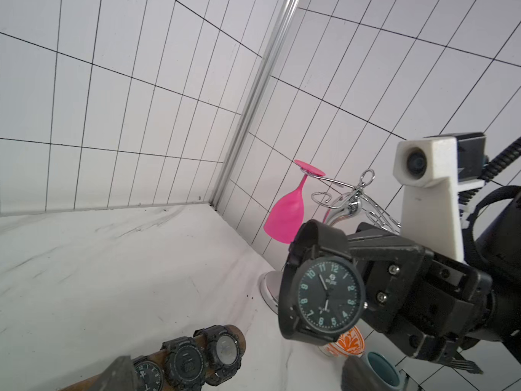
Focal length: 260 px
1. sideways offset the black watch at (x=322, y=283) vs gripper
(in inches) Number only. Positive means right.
1.9
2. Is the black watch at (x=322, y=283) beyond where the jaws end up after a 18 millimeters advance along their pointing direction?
yes
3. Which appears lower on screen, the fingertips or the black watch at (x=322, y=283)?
the fingertips
